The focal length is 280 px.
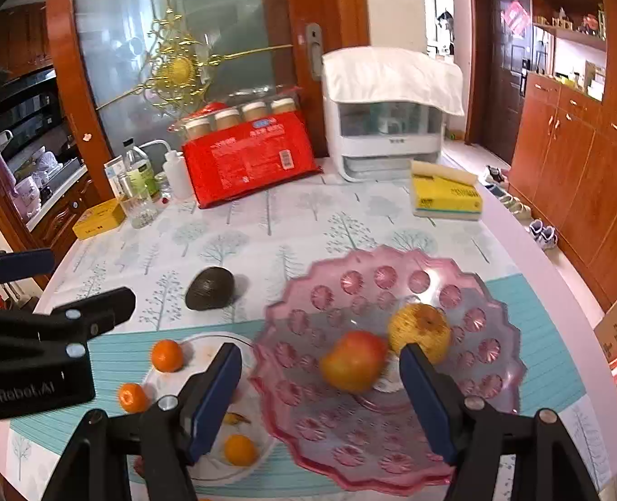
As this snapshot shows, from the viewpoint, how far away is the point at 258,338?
26.4 cm

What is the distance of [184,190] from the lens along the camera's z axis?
0.661 m

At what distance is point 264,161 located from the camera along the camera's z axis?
588 mm

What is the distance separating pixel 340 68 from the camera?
1.436 ft

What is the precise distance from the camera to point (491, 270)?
0.373m

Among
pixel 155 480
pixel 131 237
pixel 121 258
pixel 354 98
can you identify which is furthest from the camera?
pixel 131 237

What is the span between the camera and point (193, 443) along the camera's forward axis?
0.059m

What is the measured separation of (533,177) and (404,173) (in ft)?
5.630

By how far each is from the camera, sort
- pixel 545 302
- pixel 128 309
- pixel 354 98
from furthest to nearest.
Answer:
pixel 354 98
pixel 545 302
pixel 128 309

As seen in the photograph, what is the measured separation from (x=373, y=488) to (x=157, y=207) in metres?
0.754

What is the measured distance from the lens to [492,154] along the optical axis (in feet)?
8.031

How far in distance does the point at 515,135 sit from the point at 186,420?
3.120 metres

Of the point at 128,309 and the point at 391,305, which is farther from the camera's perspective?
the point at 391,305

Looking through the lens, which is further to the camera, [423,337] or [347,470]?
[423,337]

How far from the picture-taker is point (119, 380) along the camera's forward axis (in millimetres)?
302

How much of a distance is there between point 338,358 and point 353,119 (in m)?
0.454

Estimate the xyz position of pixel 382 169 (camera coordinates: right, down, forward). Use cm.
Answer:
(16.6, -18.6, 59.3)

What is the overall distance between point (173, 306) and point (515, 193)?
7.781 ft

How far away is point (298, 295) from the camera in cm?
31.1

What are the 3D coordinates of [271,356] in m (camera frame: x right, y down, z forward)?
(-0.037, 0.104, 0.257)

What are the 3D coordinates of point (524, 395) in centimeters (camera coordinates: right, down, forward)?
(25.7, 16.6, 22.1)

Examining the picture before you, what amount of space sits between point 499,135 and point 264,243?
3.061 metres
